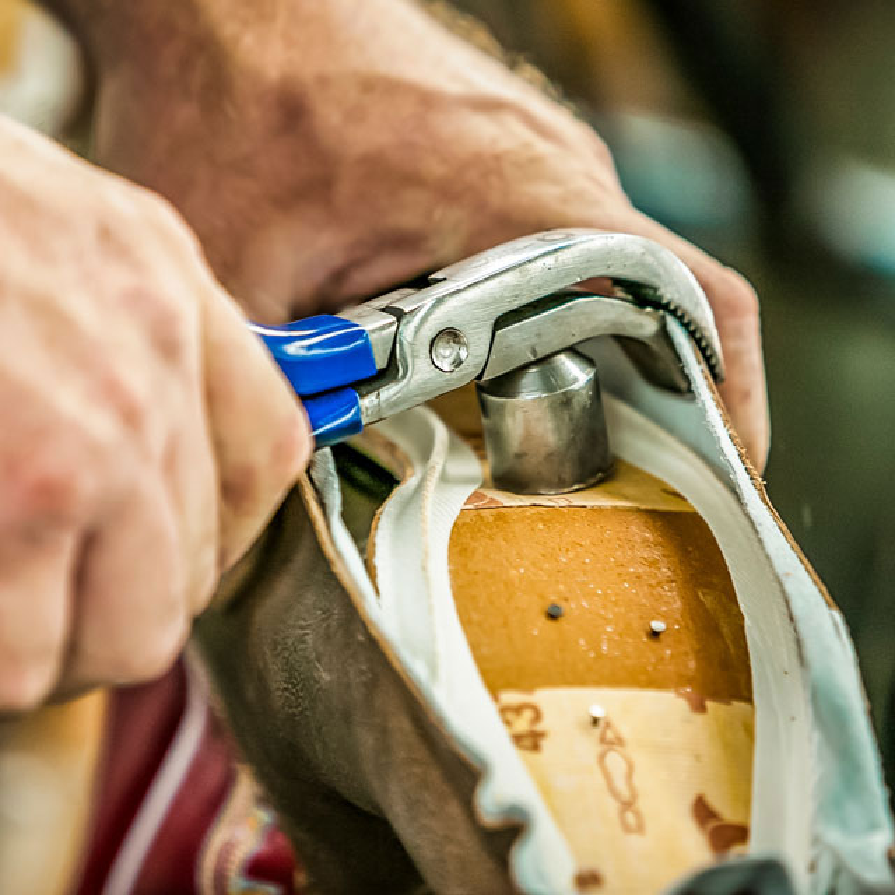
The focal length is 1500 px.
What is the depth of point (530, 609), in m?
0.324
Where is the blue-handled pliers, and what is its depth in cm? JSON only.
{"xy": [490, 326], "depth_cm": 35.2}
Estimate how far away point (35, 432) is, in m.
0.250
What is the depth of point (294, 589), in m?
0.347
